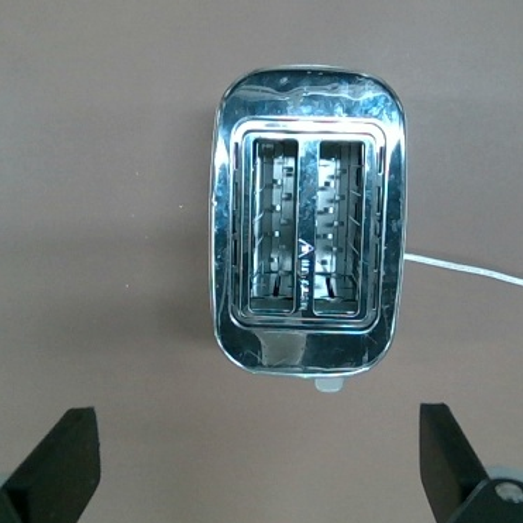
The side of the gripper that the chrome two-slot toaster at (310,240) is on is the right.
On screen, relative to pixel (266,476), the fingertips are higher.
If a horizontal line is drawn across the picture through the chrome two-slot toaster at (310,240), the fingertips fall below it.
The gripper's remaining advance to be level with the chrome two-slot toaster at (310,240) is 27.1 centimetres.
